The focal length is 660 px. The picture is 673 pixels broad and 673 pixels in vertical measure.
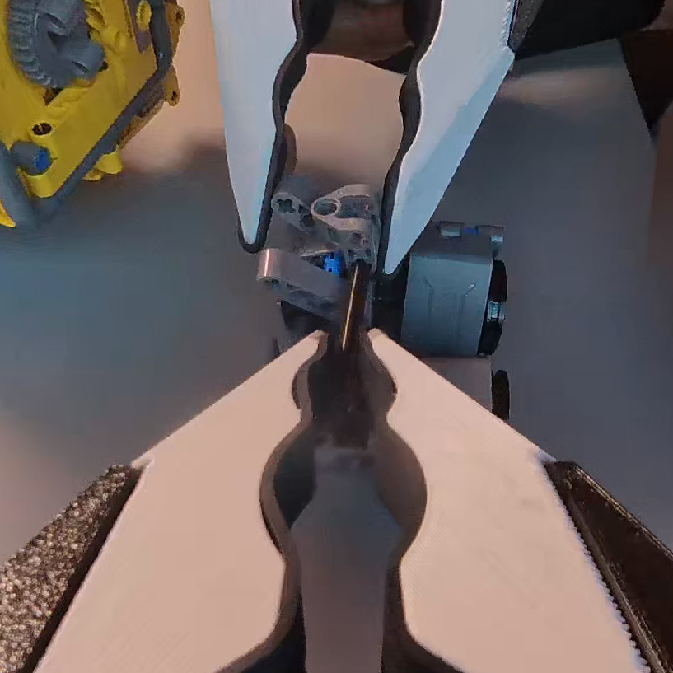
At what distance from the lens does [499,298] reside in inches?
6.74

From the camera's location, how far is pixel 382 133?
0.298 m

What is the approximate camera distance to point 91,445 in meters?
0.204

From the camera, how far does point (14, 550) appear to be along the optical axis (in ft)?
0.601

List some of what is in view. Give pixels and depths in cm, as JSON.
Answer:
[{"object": "thin black rod", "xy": [352, 303], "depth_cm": 15.7}]

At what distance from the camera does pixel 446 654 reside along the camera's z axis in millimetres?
66

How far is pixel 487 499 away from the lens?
88 millimetres
